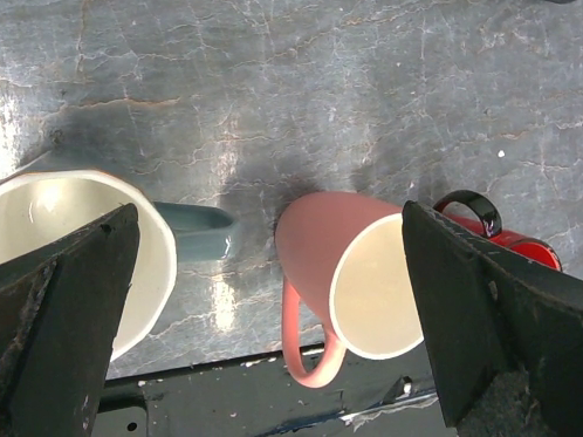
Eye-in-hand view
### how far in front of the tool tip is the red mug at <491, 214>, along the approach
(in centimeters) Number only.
8.4

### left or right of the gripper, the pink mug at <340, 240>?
right

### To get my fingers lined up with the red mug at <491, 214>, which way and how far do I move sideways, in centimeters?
14.5 right

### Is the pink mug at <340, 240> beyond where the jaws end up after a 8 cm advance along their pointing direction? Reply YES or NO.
NO

